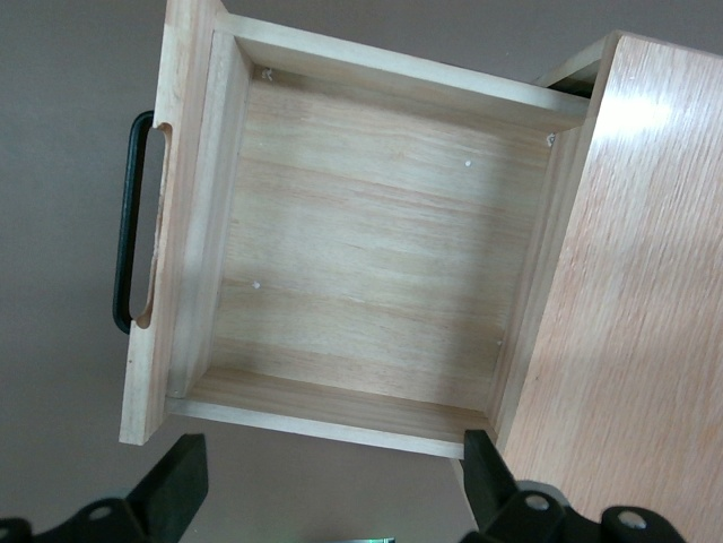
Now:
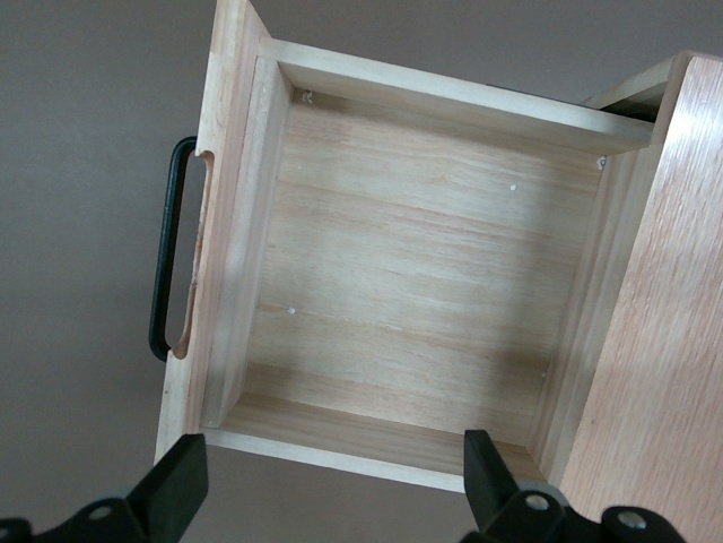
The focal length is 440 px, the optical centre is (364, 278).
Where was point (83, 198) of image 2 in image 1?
[42, 179]
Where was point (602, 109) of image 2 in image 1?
[549, 86]
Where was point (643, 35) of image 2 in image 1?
[596, 20]
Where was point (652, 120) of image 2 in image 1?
[589, 97]
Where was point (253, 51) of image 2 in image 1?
[209, 25]
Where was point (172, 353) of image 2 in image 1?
[135, 323]
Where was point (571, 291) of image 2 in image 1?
[523, 262]
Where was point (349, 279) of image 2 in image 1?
[312, 254]
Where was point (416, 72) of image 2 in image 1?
[370, 49]
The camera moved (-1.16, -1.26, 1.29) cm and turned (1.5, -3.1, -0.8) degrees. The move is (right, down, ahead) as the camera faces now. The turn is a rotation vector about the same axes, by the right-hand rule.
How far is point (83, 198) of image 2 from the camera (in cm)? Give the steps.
Match in image 1: (42, 179)
Lens distortion: small
Corrected for the turn = (42, 179) rotated by (-1.5, 3.1, 0.8) degrees = (80, 190)
Parallax in y = 190 - 198 = -8 px, too small to triangulate
Estimated depth ≈ 57.0 cm
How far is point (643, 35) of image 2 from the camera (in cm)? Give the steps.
Match in image 1: (596, 20)
Lens distortion: small
Corrected for the turn = (596, 20) rotated by (-1.5, 3.1, 0.8) degrees = (627, 31)
Parallax in x = 627 - 643 = -16 px
Pixels from centre = 627 - 364 = 263 px
Depth = (focal length × move right - pixels from centre × move ahead) / parallax = (440 × (-1.16) - 263 × 1.29) / (-16) = (-510.4 - 339.27) / (-16) = -849.67 / (-16) = 53.1 cm
